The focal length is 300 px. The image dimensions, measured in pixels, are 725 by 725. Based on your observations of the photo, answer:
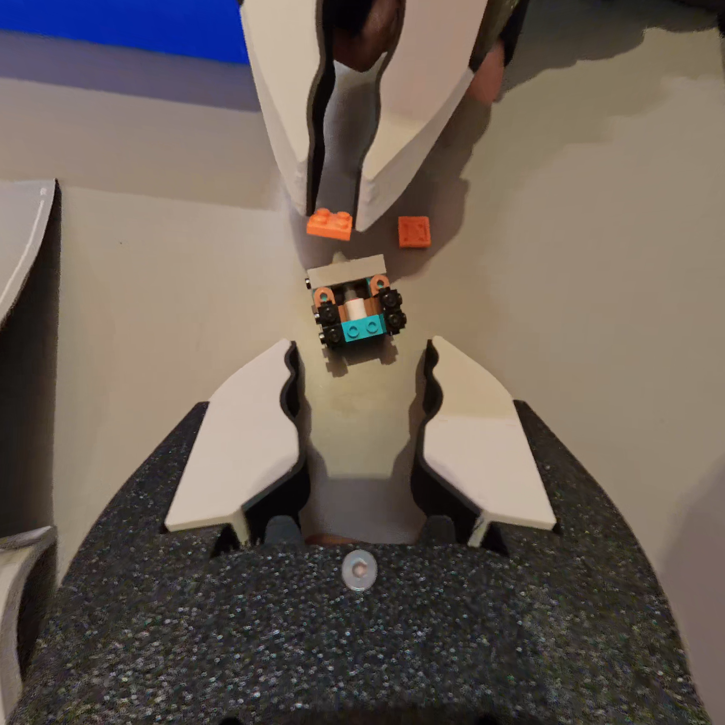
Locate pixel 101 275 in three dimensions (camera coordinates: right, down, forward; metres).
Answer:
(-0.126, -0.042, 0.147)

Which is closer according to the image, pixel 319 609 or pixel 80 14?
pixel 319 609

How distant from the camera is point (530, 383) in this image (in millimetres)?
152

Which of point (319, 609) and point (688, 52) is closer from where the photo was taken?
point (319, 609)

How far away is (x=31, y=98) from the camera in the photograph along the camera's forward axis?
163 millimetres

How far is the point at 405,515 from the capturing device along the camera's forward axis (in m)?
0.14

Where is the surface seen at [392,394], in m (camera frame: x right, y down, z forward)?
(0.014, 0.016, 0.146)

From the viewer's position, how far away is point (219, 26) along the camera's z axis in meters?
0.16

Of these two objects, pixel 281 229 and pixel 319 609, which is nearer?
pixel 319 609

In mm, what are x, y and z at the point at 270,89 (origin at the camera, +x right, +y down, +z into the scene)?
(-28, -84, 94)

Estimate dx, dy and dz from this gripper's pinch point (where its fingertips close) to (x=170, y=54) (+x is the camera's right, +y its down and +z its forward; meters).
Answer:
(-0.110, -0.167, 0.030)

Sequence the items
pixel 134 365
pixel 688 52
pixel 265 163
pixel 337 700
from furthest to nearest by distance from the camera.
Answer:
pixel 688 52, pixel 265 163, pixel 134 365, pixel 337 700

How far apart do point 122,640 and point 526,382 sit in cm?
16.2

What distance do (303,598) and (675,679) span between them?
5.3 cm

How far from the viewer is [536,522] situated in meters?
0.06

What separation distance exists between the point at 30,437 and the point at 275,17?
18.2 cm

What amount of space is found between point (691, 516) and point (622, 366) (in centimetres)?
7.5

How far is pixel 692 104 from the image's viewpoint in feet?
0.64

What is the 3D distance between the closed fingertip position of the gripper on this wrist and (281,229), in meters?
0.07

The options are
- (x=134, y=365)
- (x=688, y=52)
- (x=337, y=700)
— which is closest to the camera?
(x=337, y=700)

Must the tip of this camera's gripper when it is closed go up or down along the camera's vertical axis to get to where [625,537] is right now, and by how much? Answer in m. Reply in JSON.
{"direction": "down", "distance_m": 0.043}

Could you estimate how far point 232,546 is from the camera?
0.06m

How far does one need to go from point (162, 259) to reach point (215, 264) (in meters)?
0.03

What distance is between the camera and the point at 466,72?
8.7 centimetres

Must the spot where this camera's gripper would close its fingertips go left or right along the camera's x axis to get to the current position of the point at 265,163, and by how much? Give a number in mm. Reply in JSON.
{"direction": "left", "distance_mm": 52}

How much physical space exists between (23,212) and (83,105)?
0.07 metres

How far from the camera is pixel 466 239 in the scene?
16.5cm
